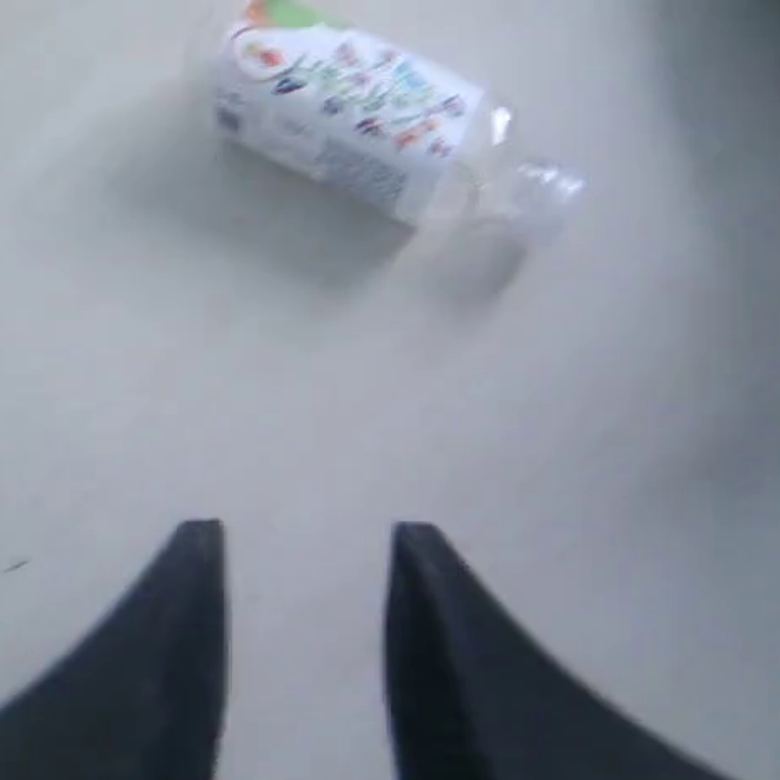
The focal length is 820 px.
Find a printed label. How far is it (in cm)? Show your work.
Pixel: (319, 96)
Opposite edges: (225, 52), (453, 158)
Apparent span = √((453 - 225)² + (158 - 52)²) = 251 px
True span ≈ 10.7 cm
Depth = focal length · true span / apparent span = 820 · 10.7 / 251 = 35.0 cm
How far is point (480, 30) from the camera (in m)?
0.428
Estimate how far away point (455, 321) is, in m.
0.390
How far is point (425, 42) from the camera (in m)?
0.425
